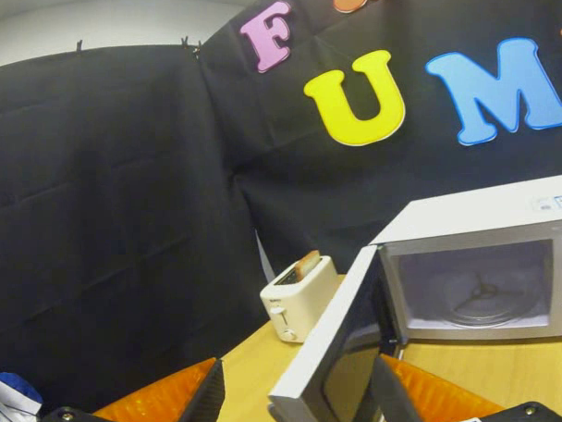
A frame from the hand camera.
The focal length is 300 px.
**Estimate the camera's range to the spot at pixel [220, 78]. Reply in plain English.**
112.7 cm.

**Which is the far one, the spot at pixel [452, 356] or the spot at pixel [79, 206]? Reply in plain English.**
The spot at pixel [79, 206] is deeper.

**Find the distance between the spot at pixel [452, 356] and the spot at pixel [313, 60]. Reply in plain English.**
approx 99.3 cm

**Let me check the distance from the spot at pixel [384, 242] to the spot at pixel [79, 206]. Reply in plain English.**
I get 85.2 cm.

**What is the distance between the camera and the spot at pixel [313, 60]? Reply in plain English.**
That's 88.1 cm.

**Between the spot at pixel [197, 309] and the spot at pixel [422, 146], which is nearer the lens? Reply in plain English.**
I'd say the spot at pixel [422, 146].

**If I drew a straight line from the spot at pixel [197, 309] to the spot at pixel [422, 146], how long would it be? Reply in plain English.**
It's about 91.1 cm.

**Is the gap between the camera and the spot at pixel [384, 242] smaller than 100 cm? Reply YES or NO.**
YES

